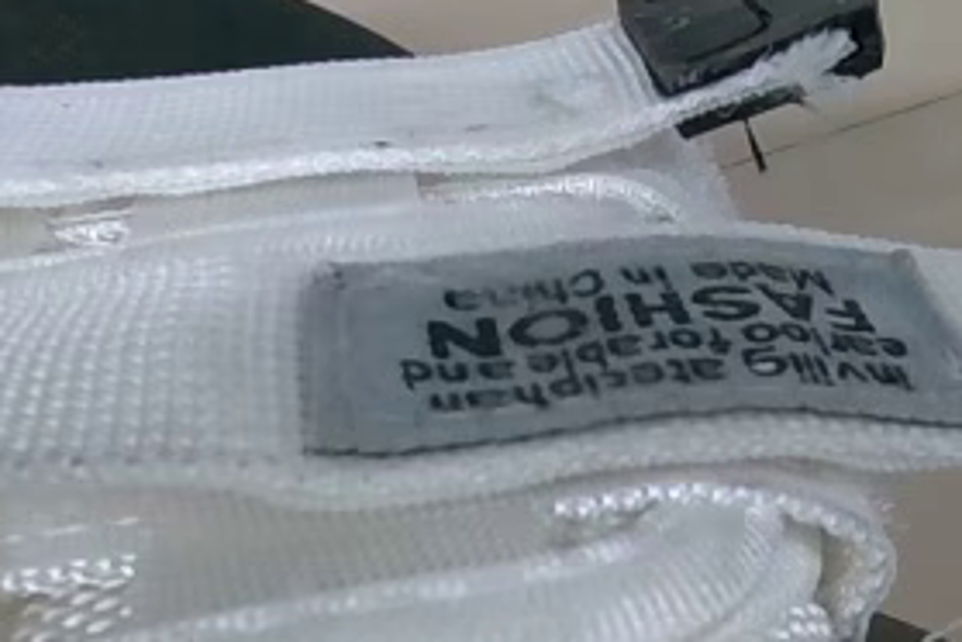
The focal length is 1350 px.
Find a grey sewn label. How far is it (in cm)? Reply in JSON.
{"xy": [477, 346], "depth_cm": 7.5}
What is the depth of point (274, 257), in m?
0.09
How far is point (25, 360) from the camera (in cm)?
7.6
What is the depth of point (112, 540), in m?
0.07
